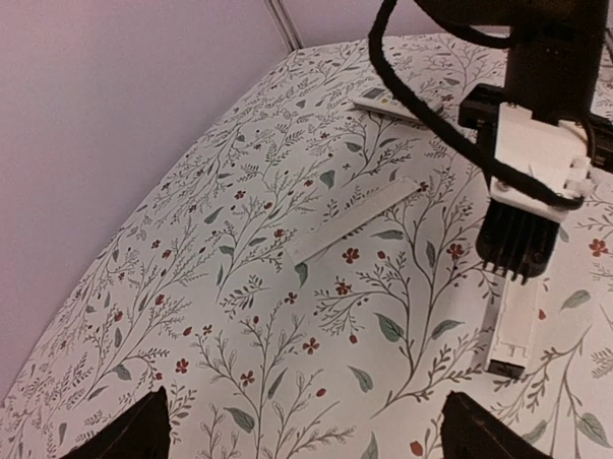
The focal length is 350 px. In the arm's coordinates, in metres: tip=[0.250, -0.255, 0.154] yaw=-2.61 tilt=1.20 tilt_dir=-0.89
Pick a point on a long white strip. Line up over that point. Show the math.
Long white strip: at (353, 217)
Where the gripper would land: (386, 454)
Offset right in the picture ~ -0.005 m
Offset up in the picture ~ 0.222 m
Picture right, in the arm's axes = (cos(yaw), sin(yaw)) = (cos(-2.61), sin(-2.61)) = (-0.862, -0.507)
Picture up, in the arm's axes = (-sin(yaw), cos(yaw)) = (0.507, -0.862)
Move = offset right * picture right + offset up * picture up = -0.005 * (-0.862, -0.507) + 0.222 * (0.507, -0.862) = (0.117, -0.189) m
Goal = tip + move = (0.250, -0.255) + (0.117, -0.189) = (0.367, -0.444) m
Length of the move = sqrt(0.117**2 + (-0.189)**2) = 0.222 m
Already lined up (within 0.02 m)? 0.222 >= 0.02, so no
